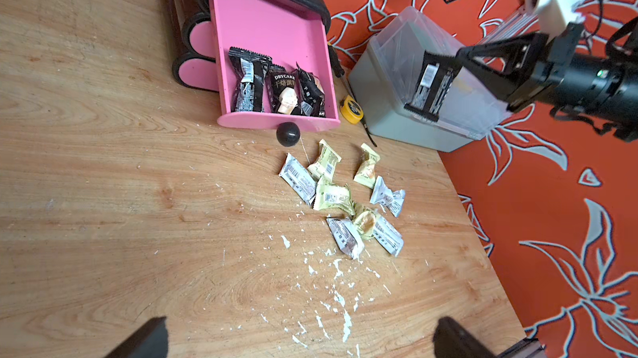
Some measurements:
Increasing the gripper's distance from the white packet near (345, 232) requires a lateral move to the left.
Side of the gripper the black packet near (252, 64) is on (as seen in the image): left
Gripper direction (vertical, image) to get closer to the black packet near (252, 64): up.
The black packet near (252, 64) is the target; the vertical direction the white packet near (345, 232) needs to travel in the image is up.
